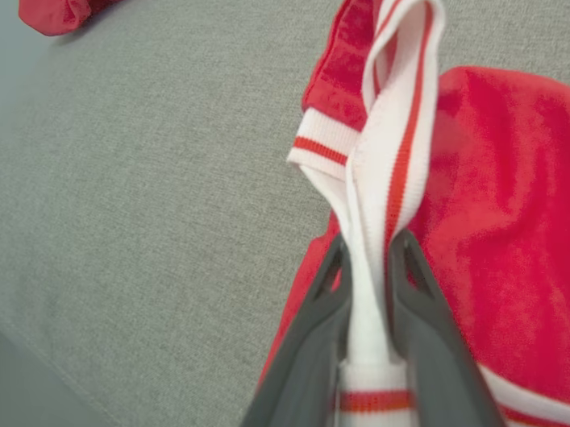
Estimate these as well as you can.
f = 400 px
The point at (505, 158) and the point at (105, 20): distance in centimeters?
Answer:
39.9
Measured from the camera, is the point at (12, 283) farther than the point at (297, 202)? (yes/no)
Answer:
yes
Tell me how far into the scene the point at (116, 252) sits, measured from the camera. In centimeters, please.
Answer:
23.9
